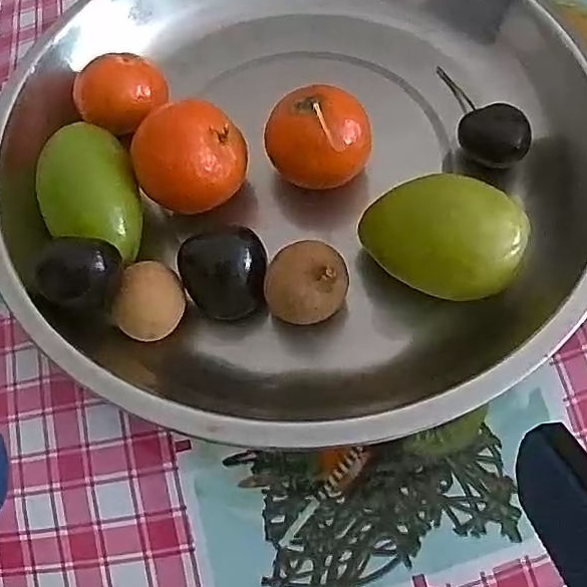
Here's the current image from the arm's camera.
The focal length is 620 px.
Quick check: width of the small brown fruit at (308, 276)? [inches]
1.0 in
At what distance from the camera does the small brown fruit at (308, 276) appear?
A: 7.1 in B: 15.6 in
A
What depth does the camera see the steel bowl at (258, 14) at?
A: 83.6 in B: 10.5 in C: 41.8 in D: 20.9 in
B
